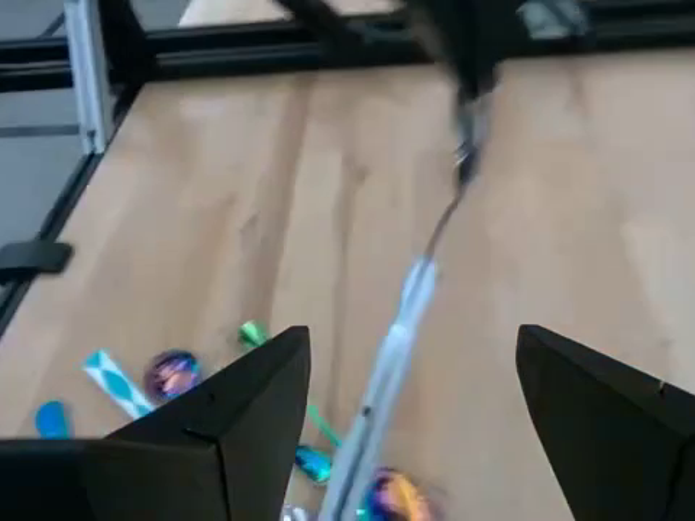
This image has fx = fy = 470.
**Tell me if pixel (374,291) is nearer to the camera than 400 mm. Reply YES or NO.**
YES

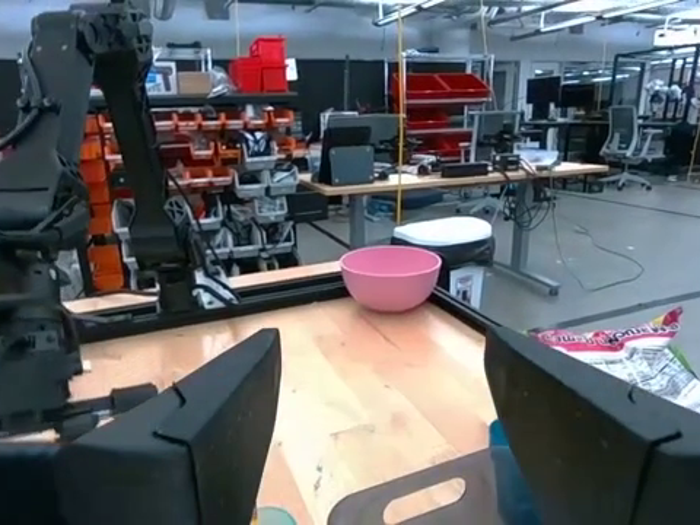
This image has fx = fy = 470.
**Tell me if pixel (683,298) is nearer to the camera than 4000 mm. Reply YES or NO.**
YES

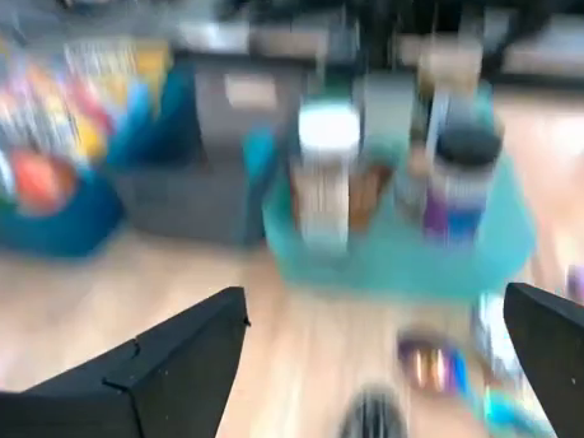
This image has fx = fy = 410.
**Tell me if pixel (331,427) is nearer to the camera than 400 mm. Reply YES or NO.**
YES

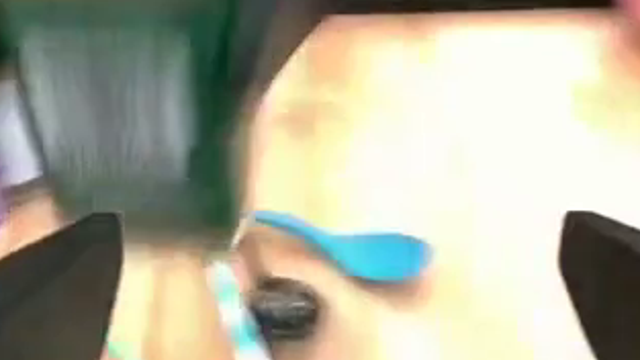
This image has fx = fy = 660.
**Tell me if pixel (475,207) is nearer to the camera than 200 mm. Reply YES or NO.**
NO

